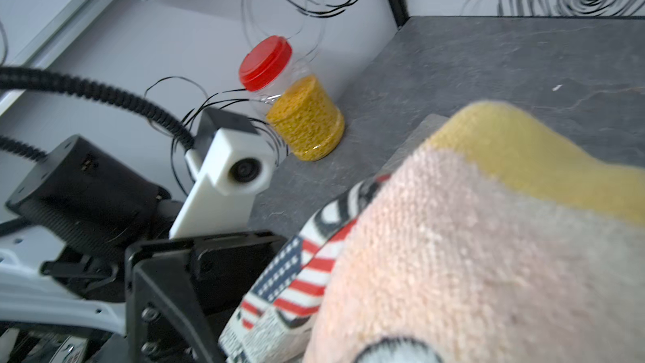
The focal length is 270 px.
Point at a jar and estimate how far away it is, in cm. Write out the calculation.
Pixel: (289, 96)
Edge pixels: (267, 122), (317, 78)
Size in the image = sqrt((317 - 267)^2 + (122 - 78)^2) = 67 px
Physical size ≈ 12.5 cm
Depth = focal length * physical size / size in the image = 270 * 12.5 / 67 = 50.4 cm
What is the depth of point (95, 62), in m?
0.465
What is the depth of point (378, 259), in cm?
6.4
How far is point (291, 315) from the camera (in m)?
0.095
